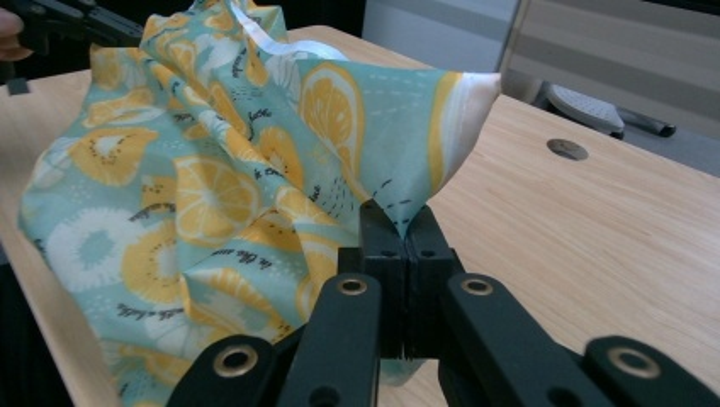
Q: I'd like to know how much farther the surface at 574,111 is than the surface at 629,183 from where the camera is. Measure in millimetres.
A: About 1340 millimetres
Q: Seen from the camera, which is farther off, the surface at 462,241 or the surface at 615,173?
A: The surface at 615,173
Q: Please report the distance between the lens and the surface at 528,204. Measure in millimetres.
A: About 365 millimetres
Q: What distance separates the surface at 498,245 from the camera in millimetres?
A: About 319 millimetres
